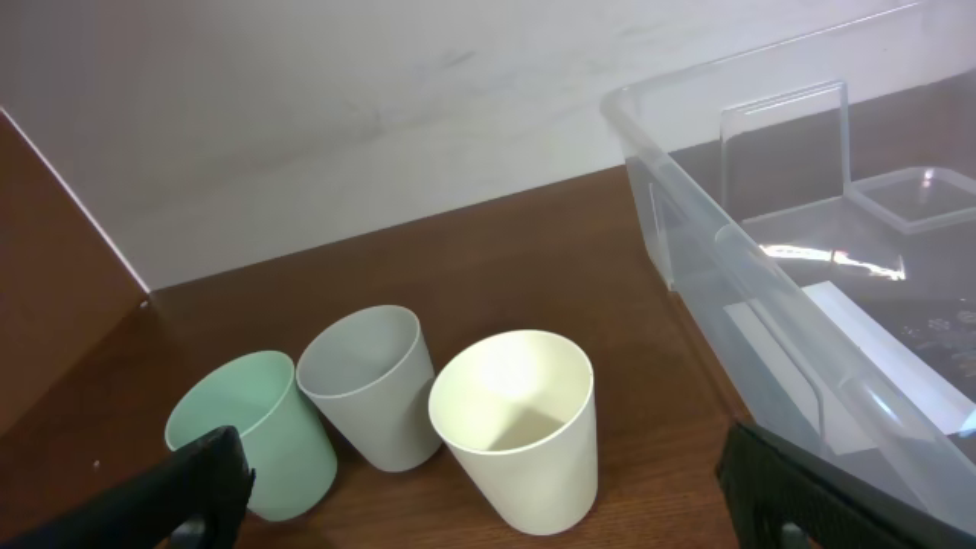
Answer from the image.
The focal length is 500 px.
### From this view, does the white cup @ (363, 363) appear narrower than 10 centimeters? Return JSON.
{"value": true}

### Work out the camera-relative left/right, up/down and forward/back move that takes the white cup @ (363, 363) to the spot where the mint green cup @ (246, 397) is. Measure in cm. Use signs: + is right and down and forward. Return JSON.
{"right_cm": -7.6, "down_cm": 2.1, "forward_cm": -0.7}

